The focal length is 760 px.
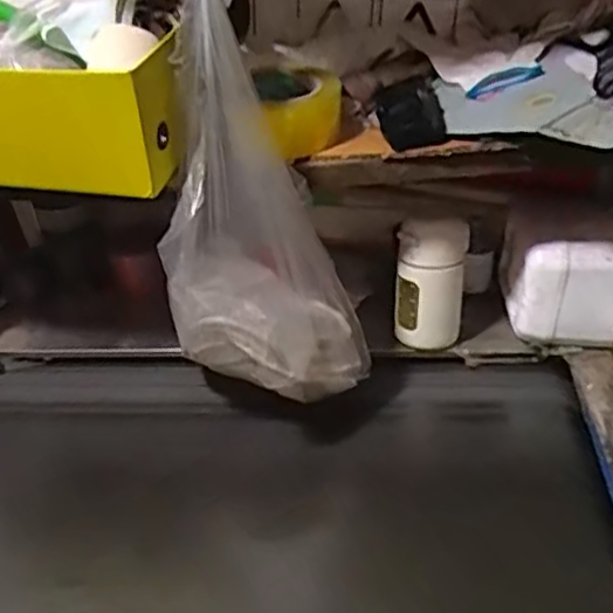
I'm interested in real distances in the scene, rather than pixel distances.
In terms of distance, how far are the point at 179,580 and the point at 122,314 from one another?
46.9 cm

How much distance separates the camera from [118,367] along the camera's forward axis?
934 mm

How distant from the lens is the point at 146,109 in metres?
0.720

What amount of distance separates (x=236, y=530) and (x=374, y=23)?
61.6cm

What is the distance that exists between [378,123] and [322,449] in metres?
0.346

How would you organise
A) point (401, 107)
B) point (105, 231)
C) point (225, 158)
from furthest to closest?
point (105, 231)
point (401, 107)
point (225, 158)

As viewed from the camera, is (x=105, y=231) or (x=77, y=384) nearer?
(x=77, y=384)

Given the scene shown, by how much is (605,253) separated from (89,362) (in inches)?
24.43

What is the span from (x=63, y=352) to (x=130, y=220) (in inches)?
8.50

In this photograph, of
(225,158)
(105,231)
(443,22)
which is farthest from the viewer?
(105,231)

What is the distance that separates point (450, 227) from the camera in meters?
0.869

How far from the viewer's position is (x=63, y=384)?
932mm

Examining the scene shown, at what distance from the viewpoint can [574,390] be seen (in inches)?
33.97

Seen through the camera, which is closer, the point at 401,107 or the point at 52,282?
the point at 401,107

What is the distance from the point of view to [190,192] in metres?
0.674

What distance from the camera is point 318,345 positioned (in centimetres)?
77.8

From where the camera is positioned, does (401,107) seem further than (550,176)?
No

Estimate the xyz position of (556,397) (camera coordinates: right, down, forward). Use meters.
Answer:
(0.284, 0.104, 0.874)

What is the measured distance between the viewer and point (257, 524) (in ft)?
2.648

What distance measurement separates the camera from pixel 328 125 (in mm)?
776

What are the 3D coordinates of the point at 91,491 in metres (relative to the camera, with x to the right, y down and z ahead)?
(-0.242, 0.209, 0.847)

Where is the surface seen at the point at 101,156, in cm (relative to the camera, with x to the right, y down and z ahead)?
(-23.6, -17.3, 87.4)

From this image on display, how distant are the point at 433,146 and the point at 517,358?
0.984ft
